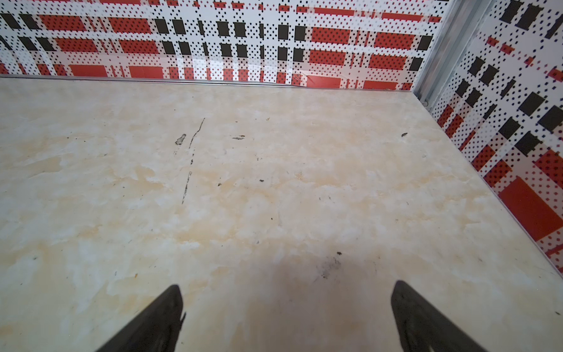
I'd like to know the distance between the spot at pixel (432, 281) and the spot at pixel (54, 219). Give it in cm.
Around 34.2 cm.
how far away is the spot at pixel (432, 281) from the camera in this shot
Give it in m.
Around 0.174 m.
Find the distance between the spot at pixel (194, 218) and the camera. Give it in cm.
Around 20.6 cm.
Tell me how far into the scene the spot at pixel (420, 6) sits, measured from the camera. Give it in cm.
Around 34.3 cm.
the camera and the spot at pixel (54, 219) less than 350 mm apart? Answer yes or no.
Yes.
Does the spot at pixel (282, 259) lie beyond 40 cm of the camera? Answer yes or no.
No.
